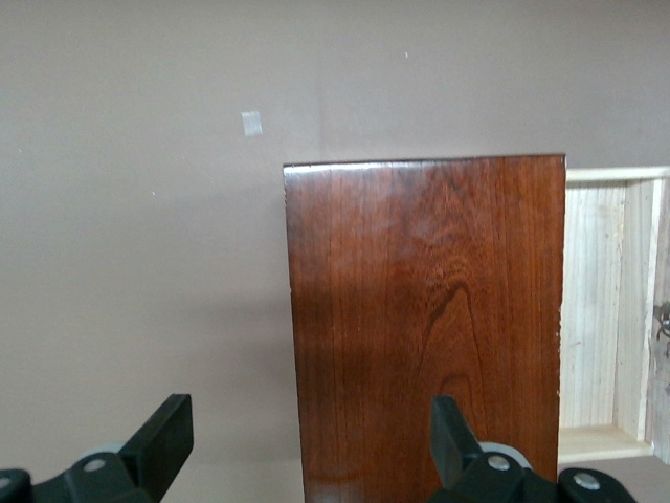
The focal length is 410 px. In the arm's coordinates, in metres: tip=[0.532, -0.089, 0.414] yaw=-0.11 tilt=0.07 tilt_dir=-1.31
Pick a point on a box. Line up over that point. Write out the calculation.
Box: pixel (423, 315)
Going straight down, the gripper lands at: (321, 289)
Error right in the picture: about 0.095 m
Error up in the picture: about -0.028 m
Picture right, in the arm's axes = (cos(yaw), sin(yaw)) = (cos(-0.11), sin(-0.11)) = (0.994, -0.110)
Picture up, in the arm's axes = (-sin(yaw), cos(yaw)) = (0.110, 0.994)
Move = error right * picture right + error up * picture up = 0.095 * (0.994, -0.110) + (-0.028) * (0.110, 0.994) = (0.091, -0.038) m
Target = tip + move = (0.532, -0.089) + (0.091, -0.038) = (0.623, -0.127) m
Distance to move = sqrt(0.091^2 + (-0.038)^2) = 0.099 m
Lined up before the move (within 0.02 m)? 0.099 >= 0.02, so no
